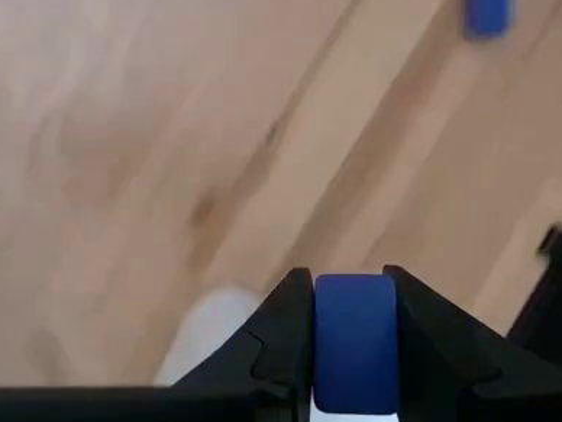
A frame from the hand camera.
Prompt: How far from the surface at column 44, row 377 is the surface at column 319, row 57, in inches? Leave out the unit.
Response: 8.7

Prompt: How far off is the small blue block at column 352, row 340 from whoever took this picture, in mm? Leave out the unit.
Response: 83

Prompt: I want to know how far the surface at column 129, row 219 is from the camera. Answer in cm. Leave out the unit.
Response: 24.0

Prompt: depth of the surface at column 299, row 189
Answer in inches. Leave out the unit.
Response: 10.5

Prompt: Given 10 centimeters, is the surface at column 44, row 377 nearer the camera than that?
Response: no

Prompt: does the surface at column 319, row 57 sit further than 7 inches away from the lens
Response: yes

